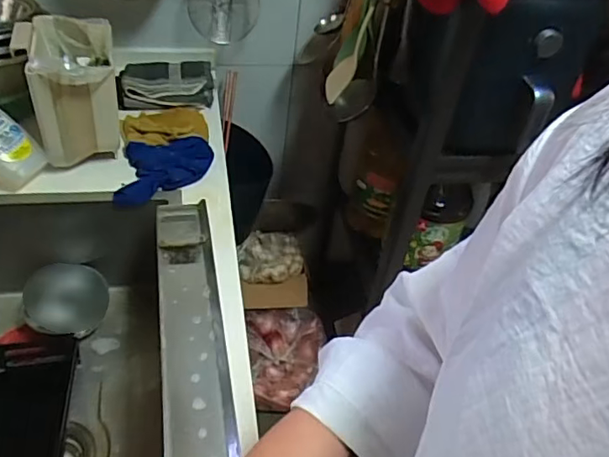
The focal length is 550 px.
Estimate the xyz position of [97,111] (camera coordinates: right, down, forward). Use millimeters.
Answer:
(-334, -189, 849)

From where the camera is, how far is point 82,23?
883 mm

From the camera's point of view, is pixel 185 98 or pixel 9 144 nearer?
pixel 9 144

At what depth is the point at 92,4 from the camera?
1108 mm

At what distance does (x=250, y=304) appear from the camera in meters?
1.58

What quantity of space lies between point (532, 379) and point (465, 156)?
85.3 centimetres

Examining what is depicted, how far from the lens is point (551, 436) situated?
0.22 metres

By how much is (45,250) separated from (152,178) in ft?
0.76

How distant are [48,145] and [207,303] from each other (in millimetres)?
389

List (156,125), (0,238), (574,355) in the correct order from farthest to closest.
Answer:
1. (156,125)
2. (0,238)
3. (574,355)

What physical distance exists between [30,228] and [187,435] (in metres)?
0.48

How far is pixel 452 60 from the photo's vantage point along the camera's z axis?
0.91m

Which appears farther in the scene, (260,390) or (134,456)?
(260,390)

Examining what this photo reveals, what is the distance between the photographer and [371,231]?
1428 millimetres

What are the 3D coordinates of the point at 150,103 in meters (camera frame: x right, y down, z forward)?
(-0.315, -0.256, 1.084)

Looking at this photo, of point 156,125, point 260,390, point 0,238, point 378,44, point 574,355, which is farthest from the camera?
point 260,390

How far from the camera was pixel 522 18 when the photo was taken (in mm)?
862

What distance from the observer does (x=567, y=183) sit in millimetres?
262

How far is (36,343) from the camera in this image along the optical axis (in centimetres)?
88.6

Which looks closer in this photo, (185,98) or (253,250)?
(185,98)

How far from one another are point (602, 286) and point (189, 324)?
1.964 feet

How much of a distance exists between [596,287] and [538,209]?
0.161 feet

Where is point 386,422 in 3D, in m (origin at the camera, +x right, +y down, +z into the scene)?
(0.056, 0.134, 0.396)
